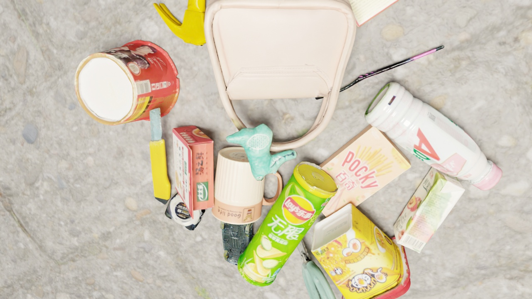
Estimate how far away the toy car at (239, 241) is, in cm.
68.7
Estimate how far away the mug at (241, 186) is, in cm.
63.0
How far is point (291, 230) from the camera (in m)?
0.570
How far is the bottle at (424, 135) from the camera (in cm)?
53.2
